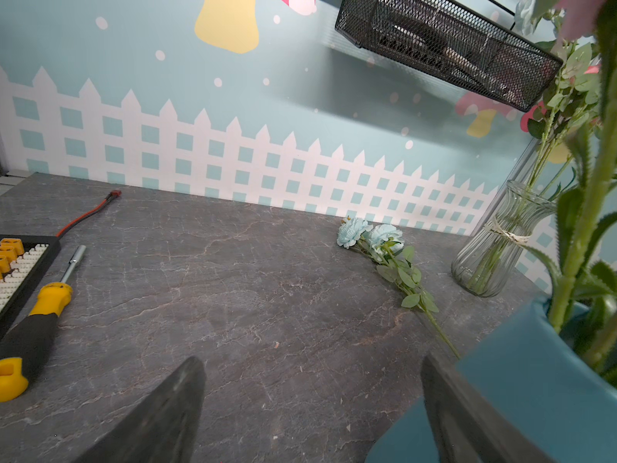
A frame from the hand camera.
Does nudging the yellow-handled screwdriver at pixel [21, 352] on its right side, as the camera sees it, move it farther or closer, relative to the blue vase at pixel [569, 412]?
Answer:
Farther.
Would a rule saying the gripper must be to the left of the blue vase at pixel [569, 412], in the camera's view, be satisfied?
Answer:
Yes.
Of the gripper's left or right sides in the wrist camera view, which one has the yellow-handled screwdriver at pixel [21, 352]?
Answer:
Left.
